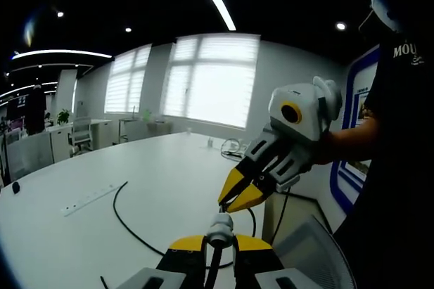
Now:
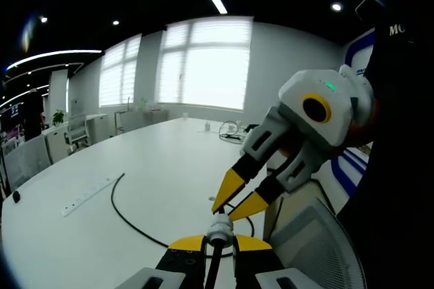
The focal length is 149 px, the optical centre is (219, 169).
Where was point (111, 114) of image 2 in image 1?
[116, 121]
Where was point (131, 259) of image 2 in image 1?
[130, 265]
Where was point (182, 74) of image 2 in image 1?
[188, 88]
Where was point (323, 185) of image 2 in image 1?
[322, 205]
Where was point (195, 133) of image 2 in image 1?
[198, 148]
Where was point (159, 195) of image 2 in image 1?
[161, 206]
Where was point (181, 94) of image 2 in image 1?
[186, 108]
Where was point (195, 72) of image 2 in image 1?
[201, 87]
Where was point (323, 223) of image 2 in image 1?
[317, 238]
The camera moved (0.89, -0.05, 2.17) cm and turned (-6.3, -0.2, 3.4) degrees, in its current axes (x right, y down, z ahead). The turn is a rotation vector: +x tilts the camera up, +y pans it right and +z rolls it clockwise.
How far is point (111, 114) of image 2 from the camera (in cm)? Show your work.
Same point in image 1: (116, 121)
Lens distortion: too large to triangulate
Estimated depth: about 306.0 cm
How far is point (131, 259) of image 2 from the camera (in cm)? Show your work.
Same point in image 1: (130, 265)
Lens distortion: too large to triangulate
Estimated depth: about 24.3 cm
